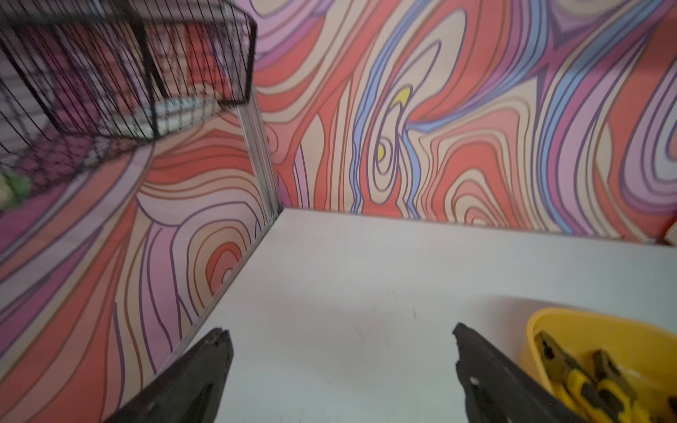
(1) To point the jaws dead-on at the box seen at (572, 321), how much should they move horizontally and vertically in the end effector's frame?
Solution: You'd move 266 millimeters to the right and 143 millimeters down.
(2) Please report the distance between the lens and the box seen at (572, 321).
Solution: Roughly 270 millimeters from the viewpoint.
